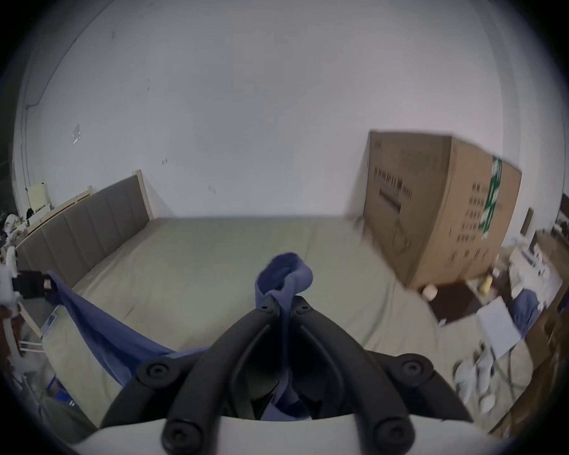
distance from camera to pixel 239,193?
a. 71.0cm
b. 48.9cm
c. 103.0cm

c

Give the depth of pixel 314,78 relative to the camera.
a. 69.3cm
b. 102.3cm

a

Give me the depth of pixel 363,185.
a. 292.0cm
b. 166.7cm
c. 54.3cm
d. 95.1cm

d

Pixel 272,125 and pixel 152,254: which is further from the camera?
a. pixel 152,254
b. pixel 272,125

b

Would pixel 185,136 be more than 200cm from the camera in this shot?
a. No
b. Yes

a

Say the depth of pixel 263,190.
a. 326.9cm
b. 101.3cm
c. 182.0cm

b

